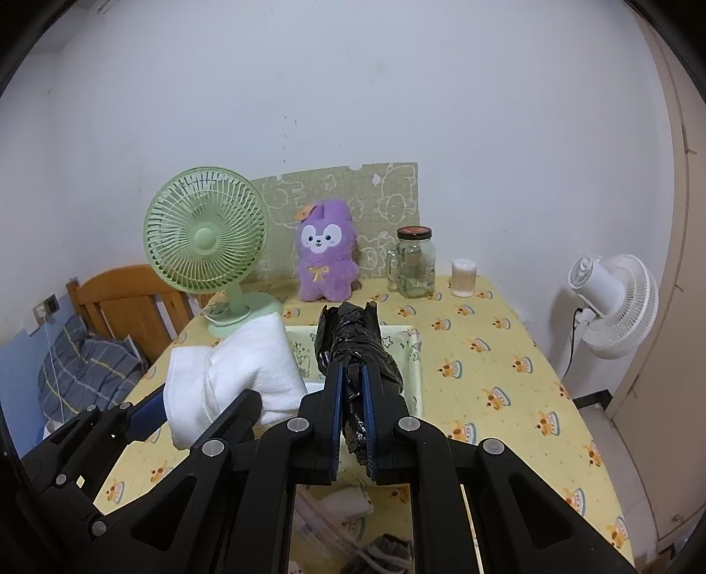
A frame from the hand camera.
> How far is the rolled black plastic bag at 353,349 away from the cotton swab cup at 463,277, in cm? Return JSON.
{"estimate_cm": 47.3}
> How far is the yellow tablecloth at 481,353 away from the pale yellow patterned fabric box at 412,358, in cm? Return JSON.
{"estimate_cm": 19.3}
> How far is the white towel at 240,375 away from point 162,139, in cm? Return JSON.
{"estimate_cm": 79.1}
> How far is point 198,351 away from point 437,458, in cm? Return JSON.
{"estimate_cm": 13.6}
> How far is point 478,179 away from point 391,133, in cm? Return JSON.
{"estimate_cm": 22.9}
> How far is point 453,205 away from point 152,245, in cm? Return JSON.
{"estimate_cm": 62.4}
